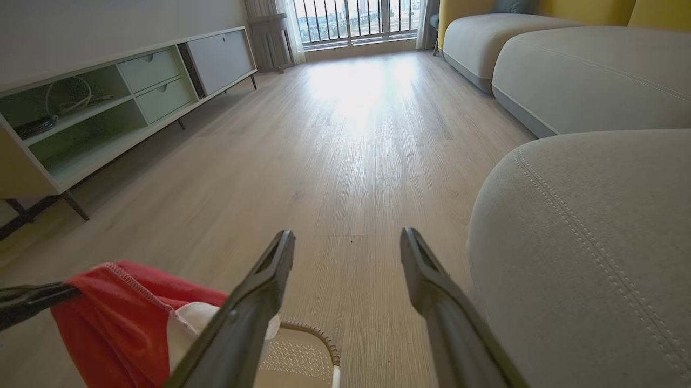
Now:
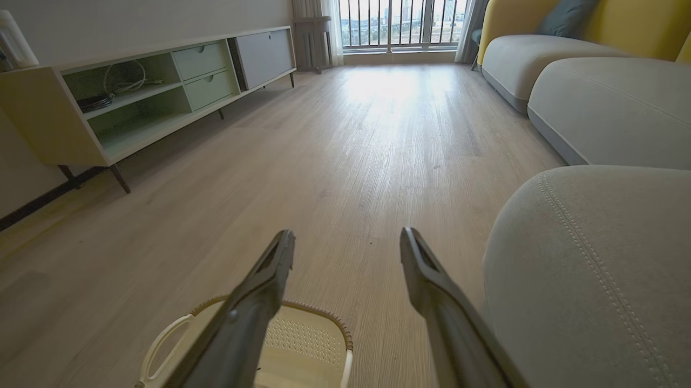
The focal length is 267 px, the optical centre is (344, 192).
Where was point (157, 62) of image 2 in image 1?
[102, 76]
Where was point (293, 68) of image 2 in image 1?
[254, 69]
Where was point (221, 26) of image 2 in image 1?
[170, 31]
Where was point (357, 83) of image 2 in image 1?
[321, 79]
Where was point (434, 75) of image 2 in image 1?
[398, 63]
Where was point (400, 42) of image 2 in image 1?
[360, 34]
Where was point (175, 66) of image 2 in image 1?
[123, 78]
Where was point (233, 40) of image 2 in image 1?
[184, 45]
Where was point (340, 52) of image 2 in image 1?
[300, 49]
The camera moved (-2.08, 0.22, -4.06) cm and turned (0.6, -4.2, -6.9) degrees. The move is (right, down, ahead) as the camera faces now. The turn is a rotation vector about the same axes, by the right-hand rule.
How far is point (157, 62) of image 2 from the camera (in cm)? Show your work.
In image 1: (102, 76)
Lens distortion: too large to triangulate
Estimated depth ≈ 129.6 cm
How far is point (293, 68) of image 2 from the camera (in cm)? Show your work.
In image 1: (254, 69)
Lens distortion: small
With the camera's turn undone = (254, 69) rotated by (-0.6, 4.2, 6.9) degrees = (290, 66)
Shift in x = 290 - 293 = -3 px, too small to triangulate
Estimated depth ≈ 252.5 cm
